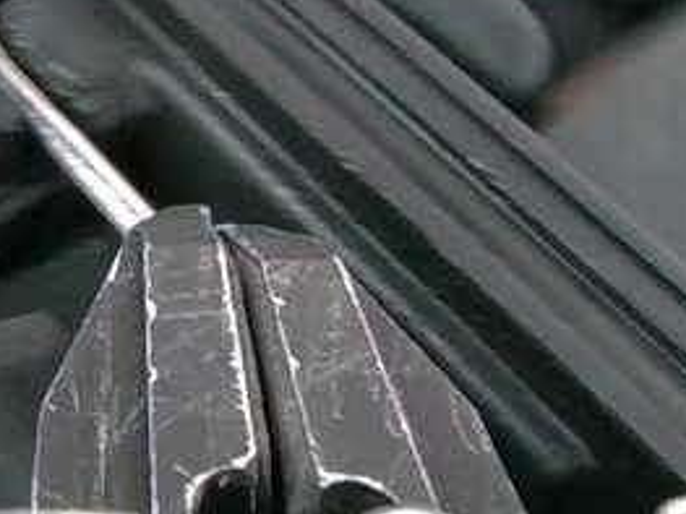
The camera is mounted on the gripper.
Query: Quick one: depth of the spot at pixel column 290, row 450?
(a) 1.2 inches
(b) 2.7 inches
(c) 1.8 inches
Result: b
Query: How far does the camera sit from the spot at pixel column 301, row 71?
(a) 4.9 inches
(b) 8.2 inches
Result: a
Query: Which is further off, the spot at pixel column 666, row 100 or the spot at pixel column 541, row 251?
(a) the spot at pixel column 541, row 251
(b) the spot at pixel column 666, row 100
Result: b
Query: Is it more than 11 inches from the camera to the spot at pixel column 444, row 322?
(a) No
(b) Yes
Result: a
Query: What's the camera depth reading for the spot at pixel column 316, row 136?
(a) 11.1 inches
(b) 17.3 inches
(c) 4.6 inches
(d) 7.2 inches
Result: c
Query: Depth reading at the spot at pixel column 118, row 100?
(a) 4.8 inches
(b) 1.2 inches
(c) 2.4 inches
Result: a
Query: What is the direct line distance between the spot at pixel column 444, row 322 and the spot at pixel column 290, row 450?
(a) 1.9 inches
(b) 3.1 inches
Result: a
